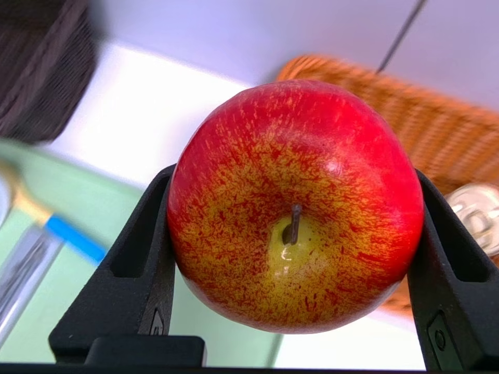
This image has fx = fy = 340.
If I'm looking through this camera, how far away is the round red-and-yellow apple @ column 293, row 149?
7.8 cm

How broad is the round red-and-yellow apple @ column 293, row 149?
6.7 cm

